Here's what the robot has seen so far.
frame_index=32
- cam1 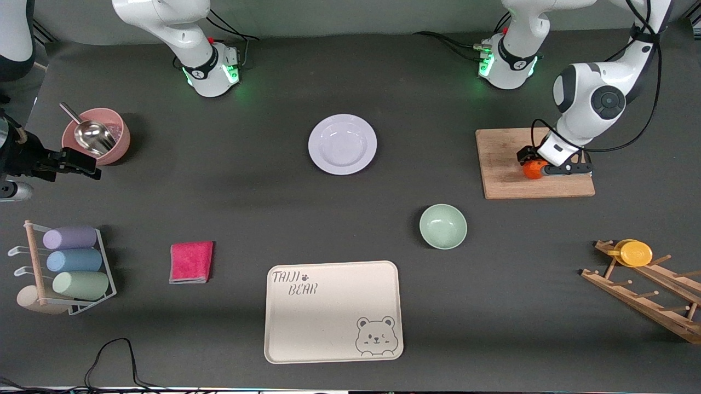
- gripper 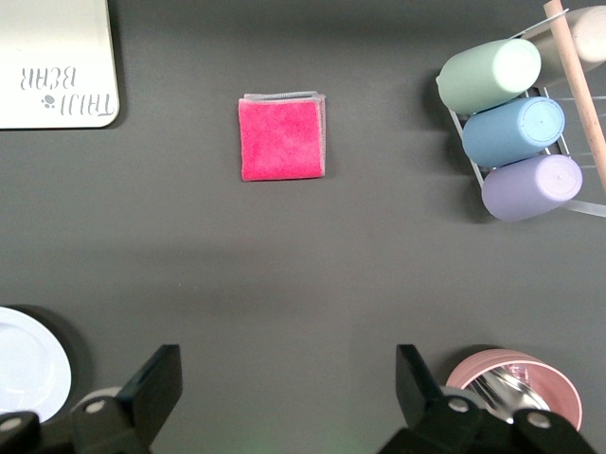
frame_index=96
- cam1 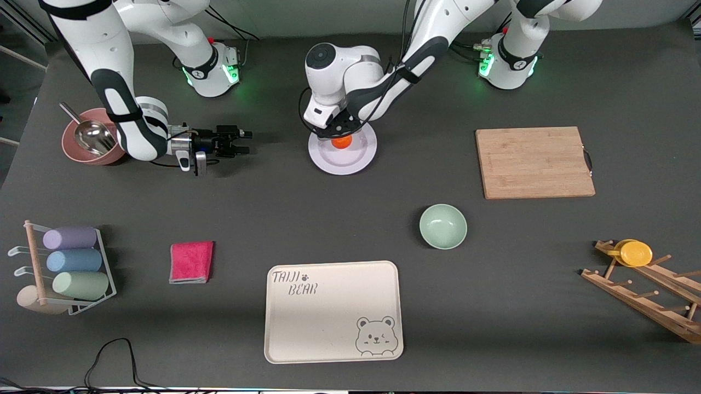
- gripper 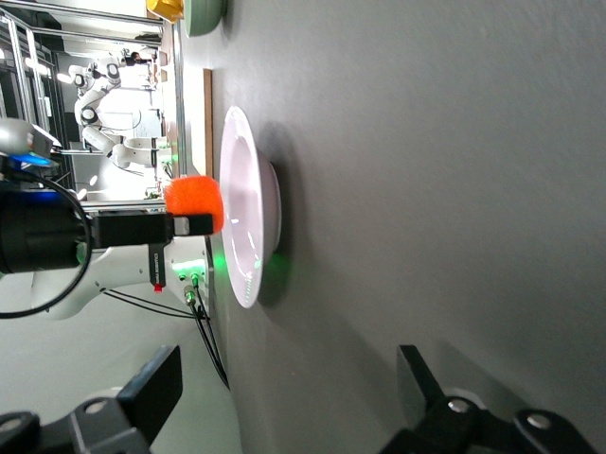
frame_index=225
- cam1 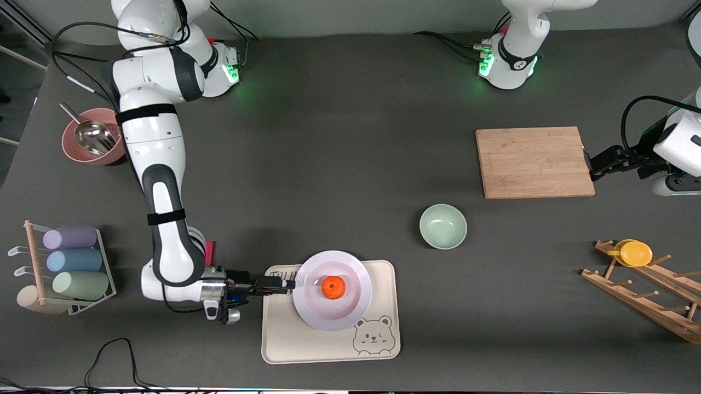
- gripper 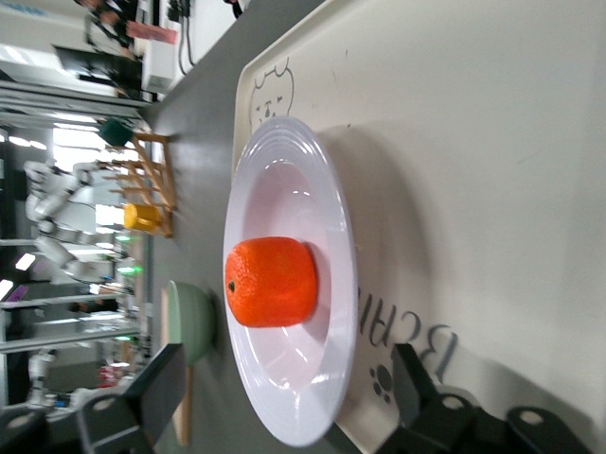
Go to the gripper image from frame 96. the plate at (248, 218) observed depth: 44 cm
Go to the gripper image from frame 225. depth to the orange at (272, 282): 23 cm
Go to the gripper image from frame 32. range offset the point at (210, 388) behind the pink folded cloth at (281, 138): 11 cm
